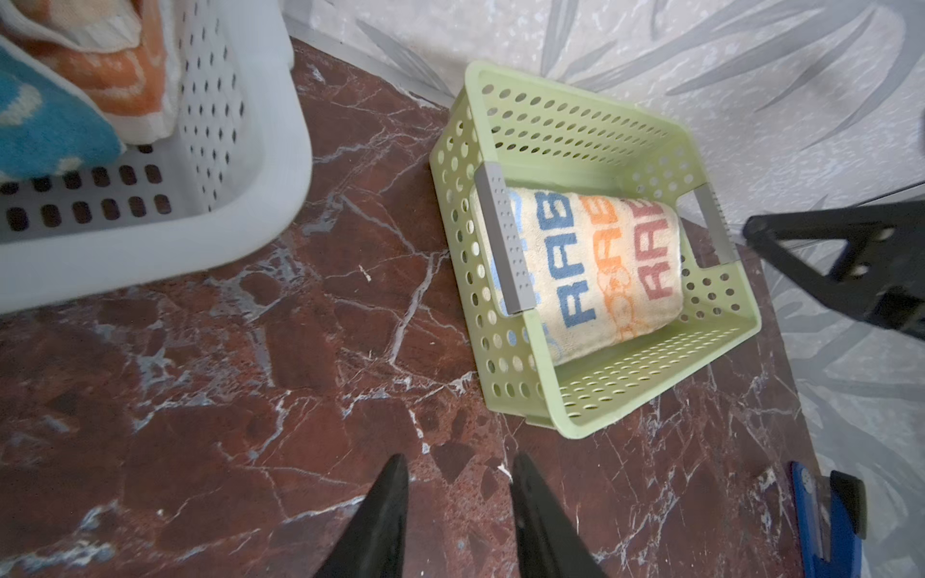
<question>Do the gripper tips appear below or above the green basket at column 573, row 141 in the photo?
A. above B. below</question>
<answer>B</answer>
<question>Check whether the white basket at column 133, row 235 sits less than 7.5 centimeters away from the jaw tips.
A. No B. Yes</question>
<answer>A</answer>
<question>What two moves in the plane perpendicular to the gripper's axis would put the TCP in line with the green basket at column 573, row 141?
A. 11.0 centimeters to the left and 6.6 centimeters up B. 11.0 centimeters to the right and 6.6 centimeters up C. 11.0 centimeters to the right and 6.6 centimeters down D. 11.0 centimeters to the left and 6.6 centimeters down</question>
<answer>B</answer>
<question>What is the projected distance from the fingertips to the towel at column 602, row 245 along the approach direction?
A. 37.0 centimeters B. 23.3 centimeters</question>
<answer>B</answer>
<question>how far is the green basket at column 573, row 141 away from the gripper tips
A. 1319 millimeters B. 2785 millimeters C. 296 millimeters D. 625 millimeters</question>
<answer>C</answer>
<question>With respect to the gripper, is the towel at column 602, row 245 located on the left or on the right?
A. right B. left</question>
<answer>A</answer>
